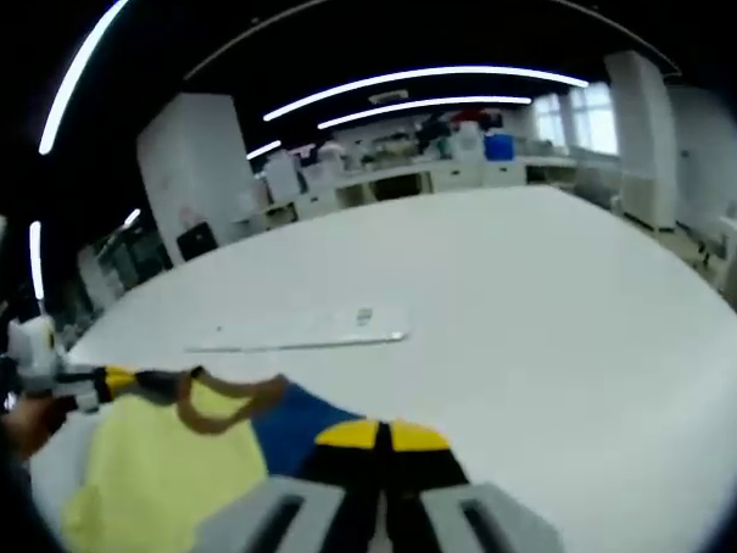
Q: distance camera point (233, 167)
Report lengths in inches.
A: ~101.0 in
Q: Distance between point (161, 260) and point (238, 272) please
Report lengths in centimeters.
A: ~309.1 cm
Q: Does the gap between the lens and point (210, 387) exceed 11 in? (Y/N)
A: N
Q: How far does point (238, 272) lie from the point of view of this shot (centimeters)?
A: ~52.6 cm
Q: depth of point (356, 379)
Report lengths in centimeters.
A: ~17.4 cm
